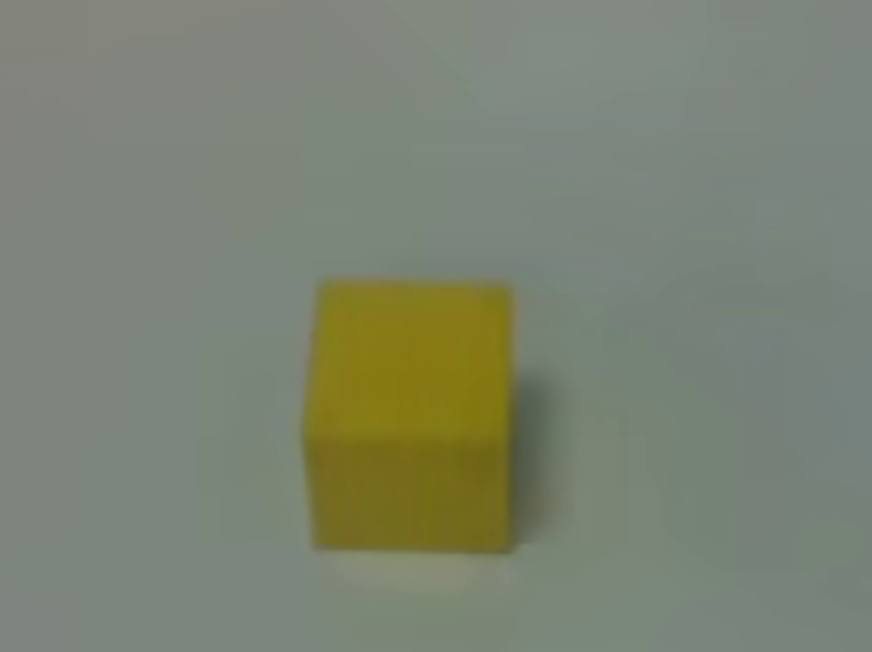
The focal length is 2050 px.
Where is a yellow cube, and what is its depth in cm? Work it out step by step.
Position in the image: (410, 356)
Edges: (408, 282), (408, 548)
Apparent size = 548 - 282 = 266 px
Actual size ~ 5.3 cm
Depth = focal length * actual size / apparent size = 2050 * 5.3 / 266 = 40.8 cm
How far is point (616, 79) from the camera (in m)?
0.50
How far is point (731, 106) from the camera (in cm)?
49.6
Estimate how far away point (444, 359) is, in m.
0.40
